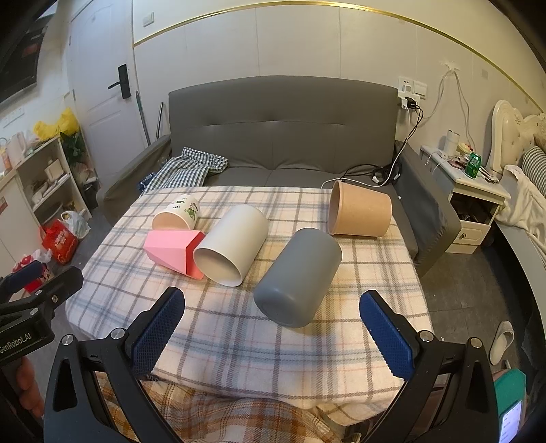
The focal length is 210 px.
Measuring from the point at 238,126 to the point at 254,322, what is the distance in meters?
0.907

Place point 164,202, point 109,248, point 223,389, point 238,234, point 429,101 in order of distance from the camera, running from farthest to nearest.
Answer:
1. point 429,101
2. point 164,202
3. point 109,248
4. point 238,234
5. point 223,389

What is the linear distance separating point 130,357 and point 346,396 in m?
0.203

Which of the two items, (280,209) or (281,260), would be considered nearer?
(281,260)

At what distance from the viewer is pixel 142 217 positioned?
39.6 cm

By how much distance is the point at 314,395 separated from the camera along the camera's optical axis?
0.159 metres

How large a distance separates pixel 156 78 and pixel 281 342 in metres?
1.387

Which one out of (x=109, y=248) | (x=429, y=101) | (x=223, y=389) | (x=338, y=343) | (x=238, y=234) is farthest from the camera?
(x=429, y=101)

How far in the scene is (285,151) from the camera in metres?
0.925

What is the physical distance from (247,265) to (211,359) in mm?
120

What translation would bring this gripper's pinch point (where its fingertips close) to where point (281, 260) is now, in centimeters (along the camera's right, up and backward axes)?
(0.7, 0.2, -9.8)

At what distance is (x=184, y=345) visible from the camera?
0.664 feet

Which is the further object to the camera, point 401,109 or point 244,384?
point 401,109

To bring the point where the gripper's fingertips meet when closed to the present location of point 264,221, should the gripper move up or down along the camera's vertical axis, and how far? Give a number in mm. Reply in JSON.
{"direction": "up", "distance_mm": 47}

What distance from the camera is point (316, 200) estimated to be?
1.353 feet

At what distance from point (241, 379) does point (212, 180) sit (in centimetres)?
85.4

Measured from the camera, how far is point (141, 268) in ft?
0.959

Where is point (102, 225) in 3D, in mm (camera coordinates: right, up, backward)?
(-1319, 27, -1233)

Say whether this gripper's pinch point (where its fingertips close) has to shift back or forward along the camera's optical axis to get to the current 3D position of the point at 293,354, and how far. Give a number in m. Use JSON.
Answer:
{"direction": "forward", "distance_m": 0.067}

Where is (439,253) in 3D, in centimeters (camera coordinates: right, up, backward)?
(55.1, -8.2, -53.4)

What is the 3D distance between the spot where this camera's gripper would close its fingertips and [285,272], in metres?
0.080

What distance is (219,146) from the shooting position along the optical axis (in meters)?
0.966

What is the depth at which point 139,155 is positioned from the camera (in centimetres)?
89.7

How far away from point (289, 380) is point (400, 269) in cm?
22.2

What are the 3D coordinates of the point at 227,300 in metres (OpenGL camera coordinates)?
(-0.058, -0.090, -0.253)

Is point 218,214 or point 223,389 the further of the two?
point 218,214

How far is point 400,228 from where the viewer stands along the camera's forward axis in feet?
2.136
